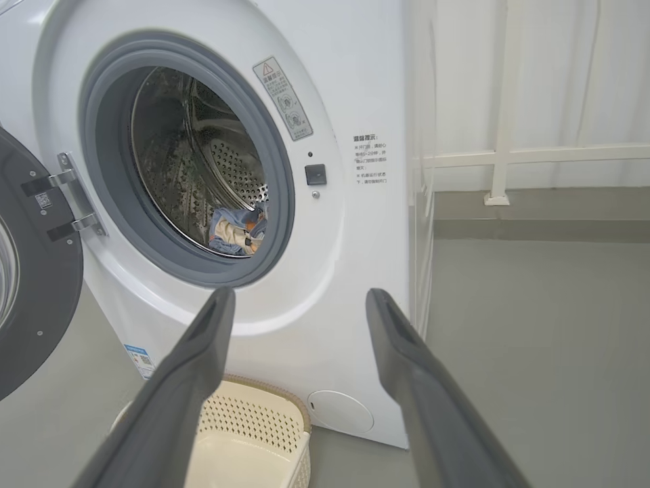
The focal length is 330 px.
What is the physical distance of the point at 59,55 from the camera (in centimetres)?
35.6

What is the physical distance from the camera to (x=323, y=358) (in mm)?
453

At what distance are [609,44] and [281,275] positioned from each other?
1.00 m

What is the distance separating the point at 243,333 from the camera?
483 mm

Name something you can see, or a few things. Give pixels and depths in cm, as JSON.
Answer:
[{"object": "white railing", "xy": [500, 156], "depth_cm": 98.2}]

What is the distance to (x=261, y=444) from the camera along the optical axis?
0.53m

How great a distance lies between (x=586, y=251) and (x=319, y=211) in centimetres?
86.2

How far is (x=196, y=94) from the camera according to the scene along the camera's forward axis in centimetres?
62.2

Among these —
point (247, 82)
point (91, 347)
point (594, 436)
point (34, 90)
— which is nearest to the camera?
point (247, 82)

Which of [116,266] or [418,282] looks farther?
[116,266]

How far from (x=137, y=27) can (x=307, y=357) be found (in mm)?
447

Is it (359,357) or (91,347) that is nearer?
(359,357)

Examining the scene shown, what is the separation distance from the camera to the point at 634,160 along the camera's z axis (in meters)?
0.98

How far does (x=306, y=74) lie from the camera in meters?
0.29

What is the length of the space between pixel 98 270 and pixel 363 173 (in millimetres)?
490

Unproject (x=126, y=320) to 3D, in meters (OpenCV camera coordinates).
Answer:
(-0.373, 0.144, 0.578)

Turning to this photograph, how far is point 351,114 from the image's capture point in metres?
0.29

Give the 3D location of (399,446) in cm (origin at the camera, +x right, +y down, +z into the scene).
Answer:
(11.3, 30.9, 50.9)
